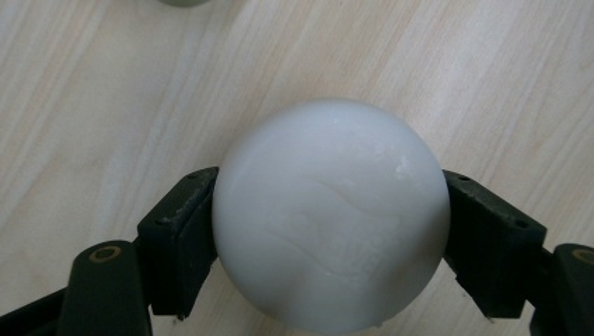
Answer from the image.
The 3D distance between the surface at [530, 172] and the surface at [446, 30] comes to 76 mm.
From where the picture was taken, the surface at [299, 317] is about 79 mm away.
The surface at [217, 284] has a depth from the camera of 137 mm.
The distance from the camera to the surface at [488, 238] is 71 mm.
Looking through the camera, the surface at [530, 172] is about 139 mm away.
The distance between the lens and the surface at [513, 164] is 138 mm.
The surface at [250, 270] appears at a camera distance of 78 mm.
